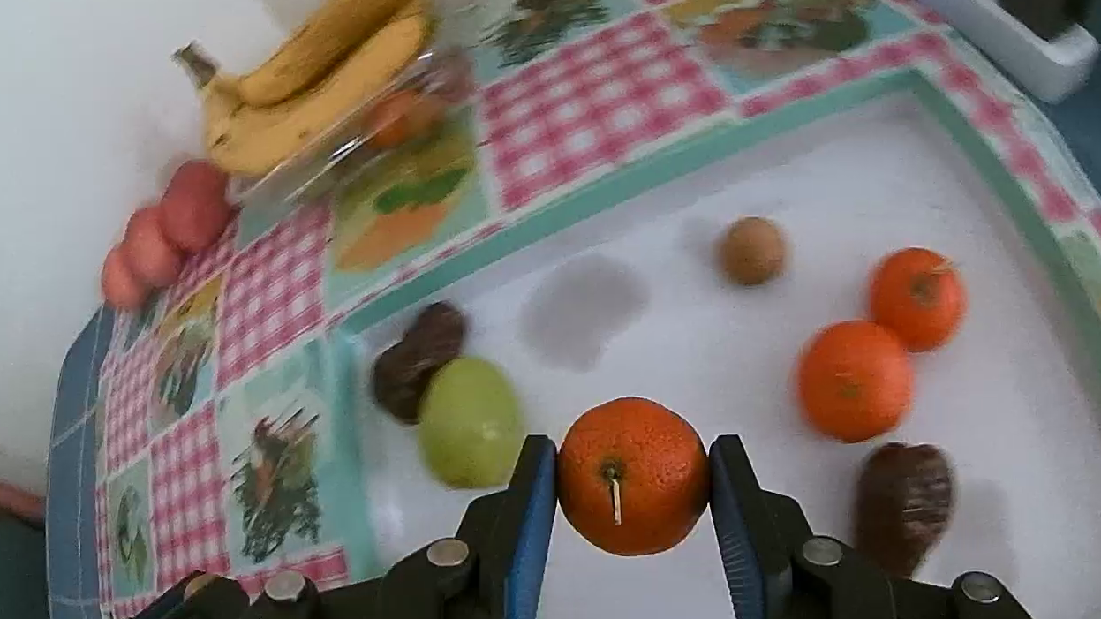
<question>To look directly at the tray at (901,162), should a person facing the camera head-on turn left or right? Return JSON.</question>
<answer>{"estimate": "left"}</answer>
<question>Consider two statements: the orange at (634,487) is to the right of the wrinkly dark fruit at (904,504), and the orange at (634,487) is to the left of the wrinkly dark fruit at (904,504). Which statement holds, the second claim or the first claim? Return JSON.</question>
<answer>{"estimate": "the second claim"}</answer>
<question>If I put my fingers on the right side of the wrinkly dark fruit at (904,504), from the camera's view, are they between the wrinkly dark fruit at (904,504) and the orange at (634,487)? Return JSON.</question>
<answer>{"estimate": "no"}</answer>
